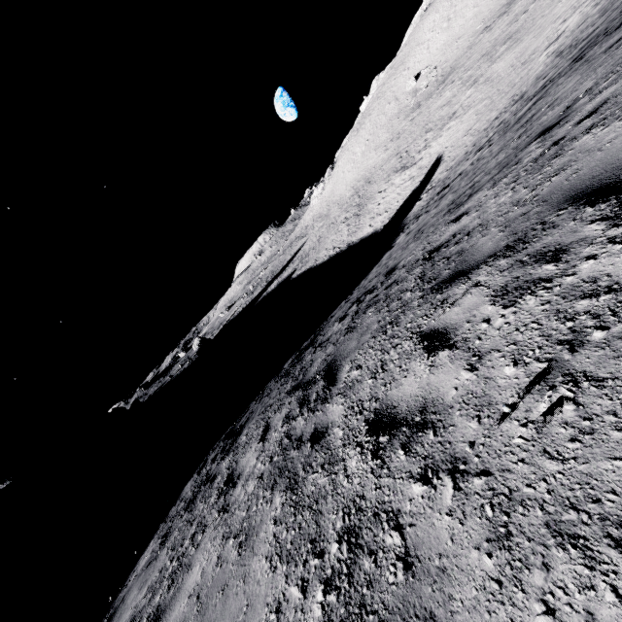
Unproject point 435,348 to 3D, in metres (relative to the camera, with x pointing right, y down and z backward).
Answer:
(1.28, 0.38, -3.18)

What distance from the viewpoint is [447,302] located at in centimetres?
361

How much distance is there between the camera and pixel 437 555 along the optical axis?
69.1 inches

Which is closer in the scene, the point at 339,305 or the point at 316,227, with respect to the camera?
the point at 339,305

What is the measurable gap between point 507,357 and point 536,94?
14.1m

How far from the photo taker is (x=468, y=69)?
36.2 metres

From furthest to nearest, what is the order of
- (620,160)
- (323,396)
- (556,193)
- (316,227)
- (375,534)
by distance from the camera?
(316,227) → (323,396) → (556,193) → (620,160) → (375,534)

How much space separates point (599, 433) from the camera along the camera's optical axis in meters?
1.50

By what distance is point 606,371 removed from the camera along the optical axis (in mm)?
1662

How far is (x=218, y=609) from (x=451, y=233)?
6369mm

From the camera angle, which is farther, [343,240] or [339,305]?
[343,240]

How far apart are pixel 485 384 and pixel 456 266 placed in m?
2.39

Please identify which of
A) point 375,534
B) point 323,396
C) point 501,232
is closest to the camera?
point 375,534

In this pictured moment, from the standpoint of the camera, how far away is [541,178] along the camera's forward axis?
13.5 feet

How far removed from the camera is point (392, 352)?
394cm

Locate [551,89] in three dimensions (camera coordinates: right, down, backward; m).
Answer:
(6.97, -6.41, -9.02)

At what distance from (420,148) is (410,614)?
43.1 meters

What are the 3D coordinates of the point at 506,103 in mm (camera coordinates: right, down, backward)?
(12200, -12927, -19375)

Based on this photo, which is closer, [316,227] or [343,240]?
[343,240]

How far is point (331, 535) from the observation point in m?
2.57

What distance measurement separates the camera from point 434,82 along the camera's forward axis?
164ft

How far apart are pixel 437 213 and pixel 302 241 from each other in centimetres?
6940

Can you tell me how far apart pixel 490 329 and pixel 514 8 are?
1988 inches
